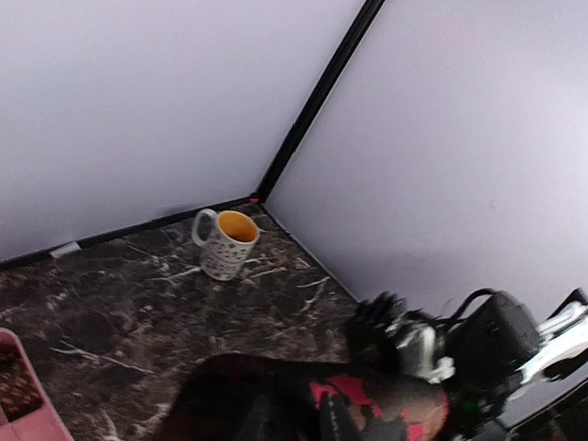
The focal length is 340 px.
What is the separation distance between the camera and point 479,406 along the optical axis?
0.236 meters

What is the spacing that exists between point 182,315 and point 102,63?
17.28 inches

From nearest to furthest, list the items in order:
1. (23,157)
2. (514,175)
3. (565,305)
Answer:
(565,305), (23,157), (514,175)

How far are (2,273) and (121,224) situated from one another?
0.278 metres

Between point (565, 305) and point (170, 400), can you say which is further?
point (170, 400)

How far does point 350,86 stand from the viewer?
82.2 centimetres

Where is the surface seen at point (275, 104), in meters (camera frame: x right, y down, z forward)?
(-0.043, -0.276, 0.790)

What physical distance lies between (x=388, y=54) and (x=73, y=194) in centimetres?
74.2

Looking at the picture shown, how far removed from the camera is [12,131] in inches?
13.91

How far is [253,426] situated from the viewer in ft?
0.236

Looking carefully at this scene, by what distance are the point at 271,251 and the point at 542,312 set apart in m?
0.680

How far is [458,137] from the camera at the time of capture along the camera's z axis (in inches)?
27.31

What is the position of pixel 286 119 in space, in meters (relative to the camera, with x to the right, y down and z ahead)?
(-0.018, -0.260, 0.865)

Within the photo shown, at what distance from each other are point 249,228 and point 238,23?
390 millimetres

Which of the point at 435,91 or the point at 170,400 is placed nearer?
the point at 170,400

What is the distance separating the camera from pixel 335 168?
89.4 centimetres

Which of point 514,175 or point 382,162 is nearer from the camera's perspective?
point 514,175

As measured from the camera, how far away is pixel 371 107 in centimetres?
80.2

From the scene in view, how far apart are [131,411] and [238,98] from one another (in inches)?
23.88

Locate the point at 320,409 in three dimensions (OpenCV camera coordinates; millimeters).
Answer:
(7, 51, 84)

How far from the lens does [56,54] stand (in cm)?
33.8

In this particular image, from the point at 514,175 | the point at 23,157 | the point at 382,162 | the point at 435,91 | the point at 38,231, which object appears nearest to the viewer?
the point at 23,157

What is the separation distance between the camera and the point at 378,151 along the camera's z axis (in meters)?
0.816
